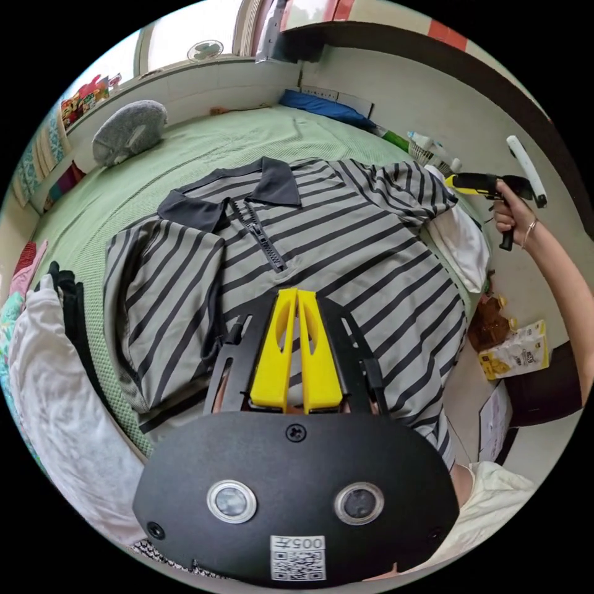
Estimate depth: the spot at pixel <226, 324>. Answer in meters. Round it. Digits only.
0.18
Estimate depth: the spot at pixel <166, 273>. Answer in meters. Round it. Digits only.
0.19
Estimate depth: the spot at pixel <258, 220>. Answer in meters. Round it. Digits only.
0.23
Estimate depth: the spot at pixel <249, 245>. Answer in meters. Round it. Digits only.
0.22
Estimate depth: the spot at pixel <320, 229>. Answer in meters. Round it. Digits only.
0.24
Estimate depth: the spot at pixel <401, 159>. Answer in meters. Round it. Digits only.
0.48
